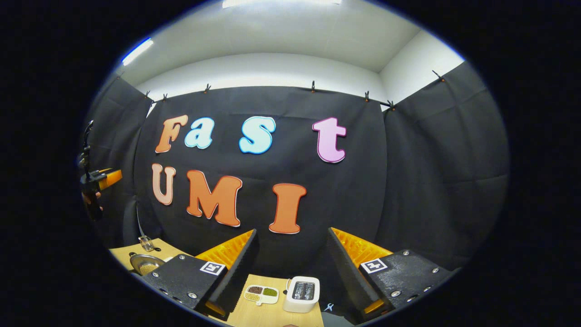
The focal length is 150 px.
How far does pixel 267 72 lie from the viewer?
4.406 ft

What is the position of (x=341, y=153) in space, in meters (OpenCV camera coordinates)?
(0.270, -0.082, 0.739)

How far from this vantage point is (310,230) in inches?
26.55

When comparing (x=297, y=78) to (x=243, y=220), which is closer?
(x=243, y=220)

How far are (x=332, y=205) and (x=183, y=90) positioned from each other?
2243 millimetres

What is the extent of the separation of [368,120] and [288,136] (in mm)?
532

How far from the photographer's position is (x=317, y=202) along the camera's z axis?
702mm

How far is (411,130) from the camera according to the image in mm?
627

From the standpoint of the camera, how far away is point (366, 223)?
0.680m

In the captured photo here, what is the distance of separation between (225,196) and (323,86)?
1547 millimetres

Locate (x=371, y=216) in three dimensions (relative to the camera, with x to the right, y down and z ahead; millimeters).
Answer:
(456, 319, 686)

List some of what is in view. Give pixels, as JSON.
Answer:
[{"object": "white toaster", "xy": [301, 294]}, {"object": "table", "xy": [272, 313]}]

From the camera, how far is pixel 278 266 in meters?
0.631

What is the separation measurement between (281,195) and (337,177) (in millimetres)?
306

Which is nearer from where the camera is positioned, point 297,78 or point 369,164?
point 369,164

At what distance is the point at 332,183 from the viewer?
71.7 cm

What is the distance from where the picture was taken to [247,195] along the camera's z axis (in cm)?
69.8
